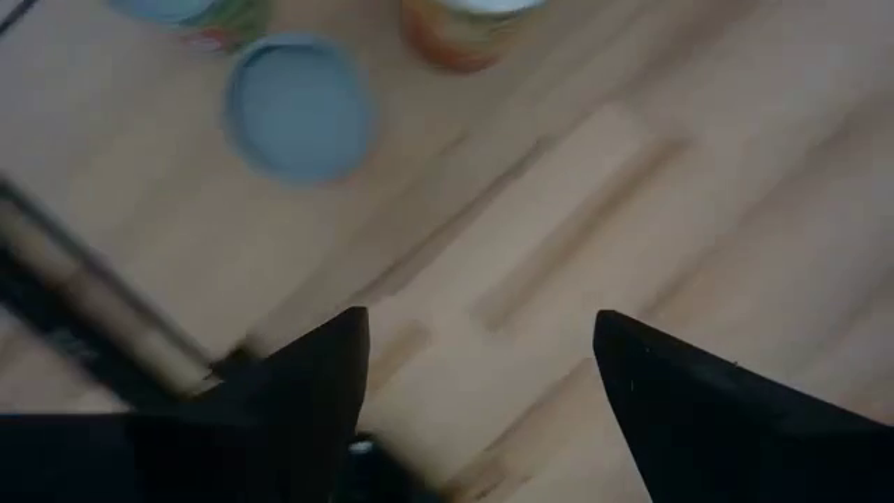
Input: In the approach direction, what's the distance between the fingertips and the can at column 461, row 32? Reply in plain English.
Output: Projected onto the approach axis, the distance from the fingertips to the can at column 461, row 32 comes to 10.9 cm.
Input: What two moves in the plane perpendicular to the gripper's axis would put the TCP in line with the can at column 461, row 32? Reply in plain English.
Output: Aligning the claw with the can at column 461, row 32 in the end effector's frame takes 0.6 cm to the left and 7.8 cm up.
